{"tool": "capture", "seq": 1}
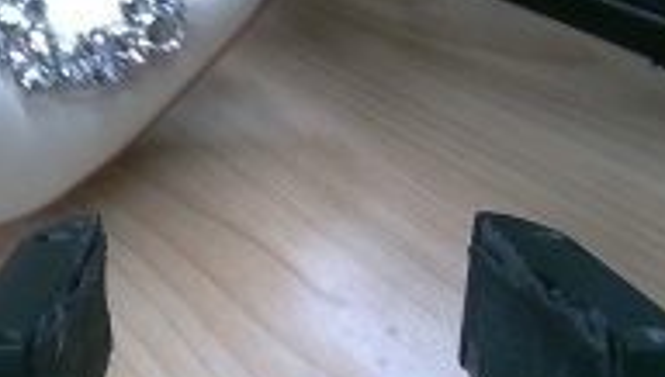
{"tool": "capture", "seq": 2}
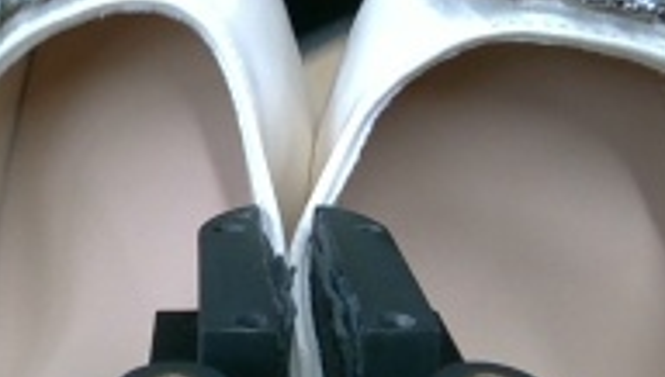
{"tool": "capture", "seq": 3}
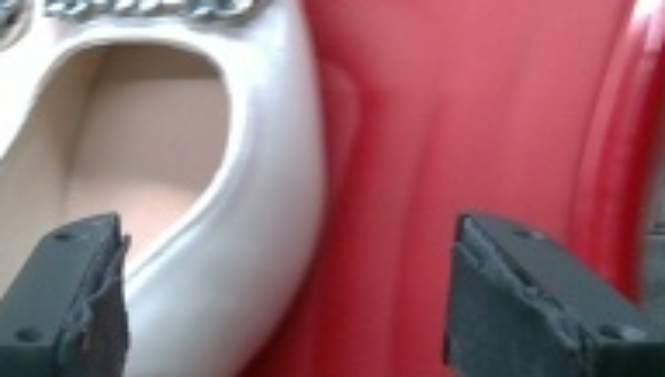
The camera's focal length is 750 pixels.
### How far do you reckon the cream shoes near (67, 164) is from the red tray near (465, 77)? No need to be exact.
101 millimeters

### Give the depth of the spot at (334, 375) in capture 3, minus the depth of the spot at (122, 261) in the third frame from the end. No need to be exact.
-29 millimeters

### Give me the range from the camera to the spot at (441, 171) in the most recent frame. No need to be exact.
185 millimeters

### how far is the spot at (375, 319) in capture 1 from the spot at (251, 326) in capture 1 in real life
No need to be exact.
30 millimeters

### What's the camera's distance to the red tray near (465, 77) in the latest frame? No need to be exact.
193 millimeters

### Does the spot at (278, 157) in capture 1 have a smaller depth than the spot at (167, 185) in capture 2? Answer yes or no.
No

